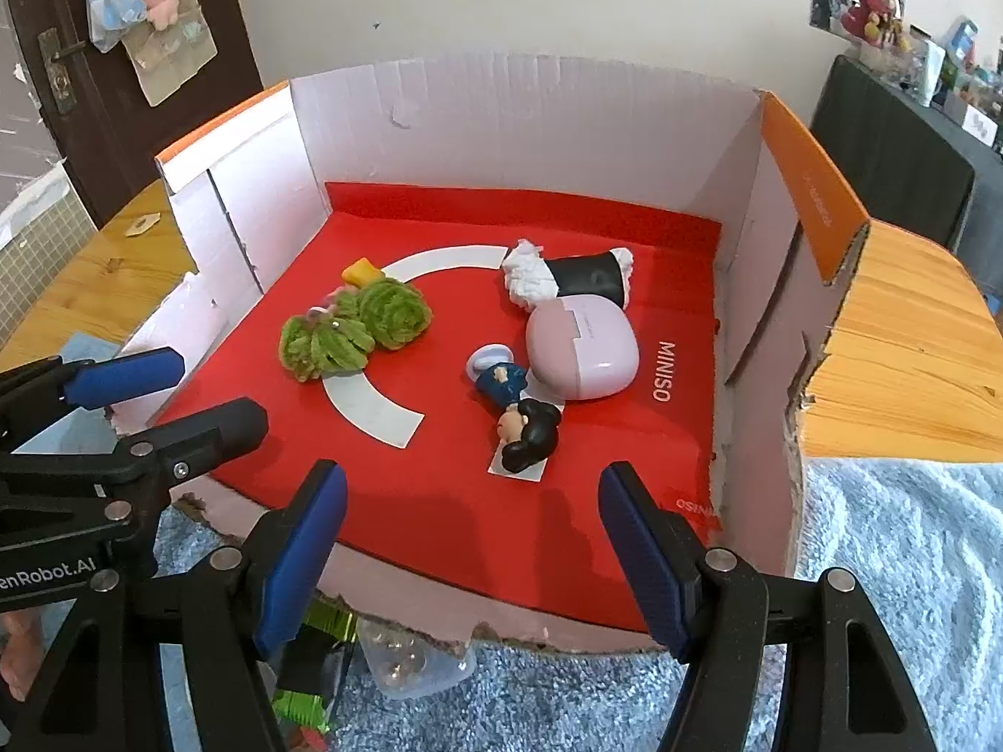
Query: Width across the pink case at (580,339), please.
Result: It measures about 0.044 m.
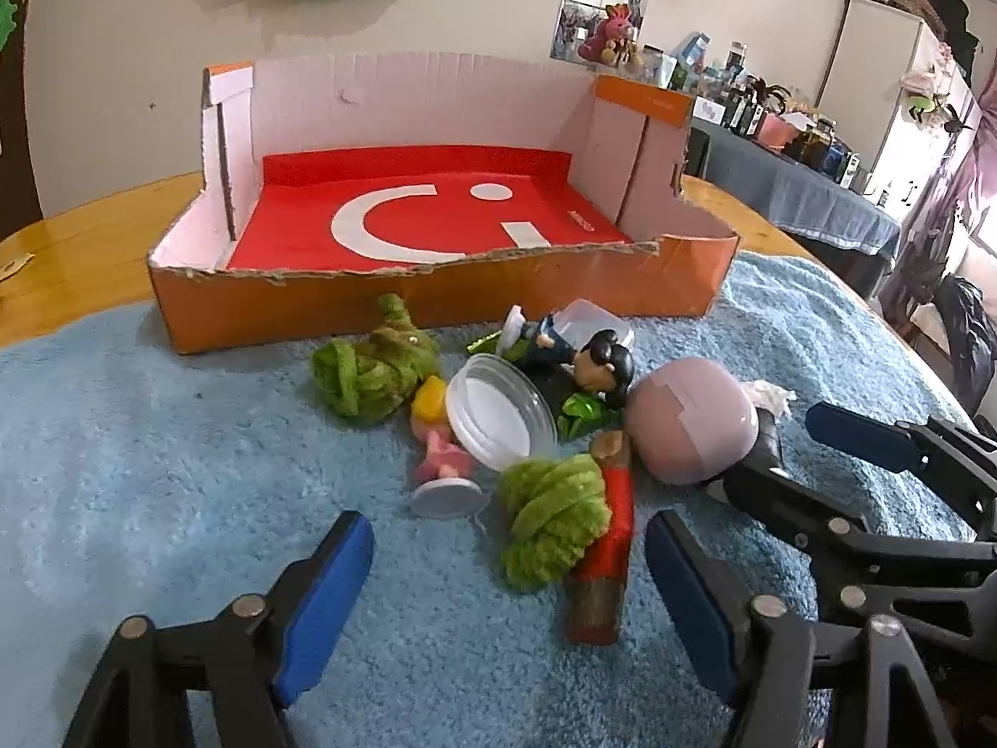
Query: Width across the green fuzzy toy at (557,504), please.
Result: It measures about 0.026 m.
